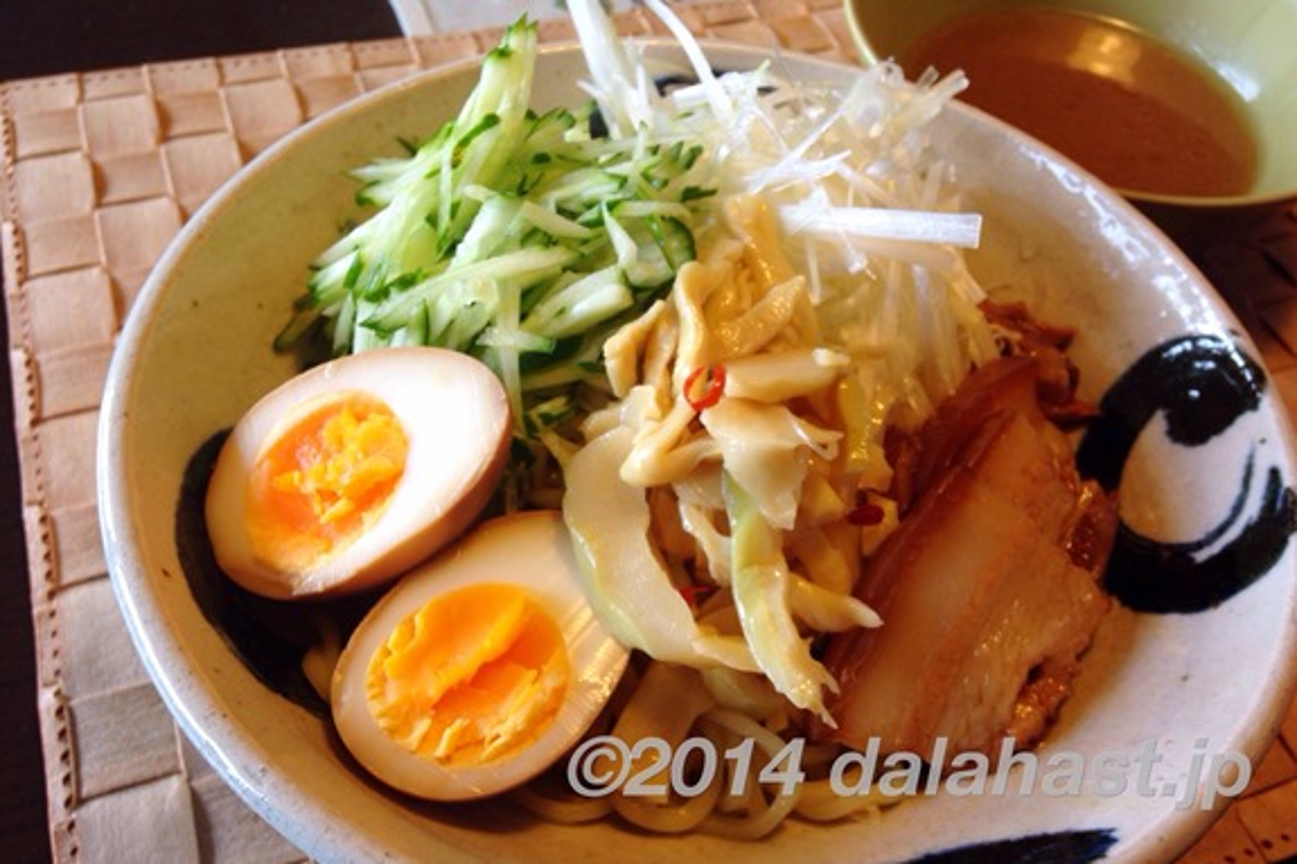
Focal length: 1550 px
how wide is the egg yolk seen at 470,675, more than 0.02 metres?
yes
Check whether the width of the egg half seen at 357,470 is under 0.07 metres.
yes
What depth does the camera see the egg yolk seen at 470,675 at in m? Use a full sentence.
The egg yolk seen at 470,675 appears at a camera distance of 0.25 metres.
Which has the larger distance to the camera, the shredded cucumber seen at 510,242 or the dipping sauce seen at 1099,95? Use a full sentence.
In this photo, of the shredded cucumber seen at 510,242 and the dipping sauce seen at 1099,95, the more distant one is the dipping sauce.
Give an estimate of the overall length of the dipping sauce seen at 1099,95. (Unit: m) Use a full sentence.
A ruler laid along the dipping sauce seen at 1099,95 would read about 0.09 metres.
